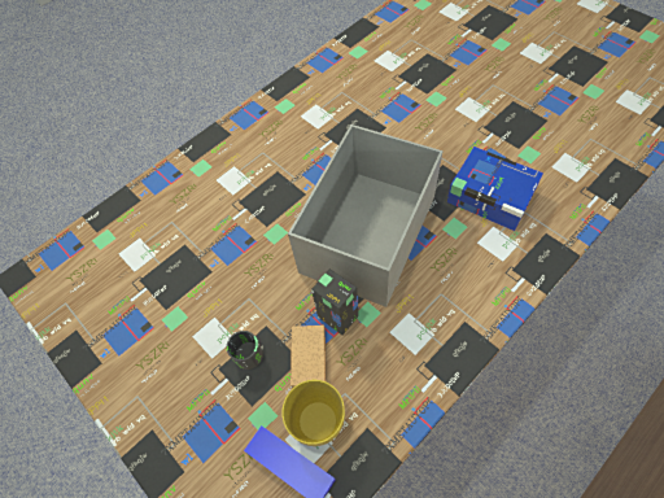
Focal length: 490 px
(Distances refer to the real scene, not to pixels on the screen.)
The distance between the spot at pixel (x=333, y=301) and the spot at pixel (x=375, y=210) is 204mm.
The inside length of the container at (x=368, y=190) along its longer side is 182mm.
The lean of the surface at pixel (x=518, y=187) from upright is 90 degrees.
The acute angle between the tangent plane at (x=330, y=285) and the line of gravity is 90 degrees.
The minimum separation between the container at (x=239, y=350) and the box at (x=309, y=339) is 38mm.
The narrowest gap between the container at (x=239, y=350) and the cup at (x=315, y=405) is 68mm.
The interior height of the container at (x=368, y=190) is 99mm.
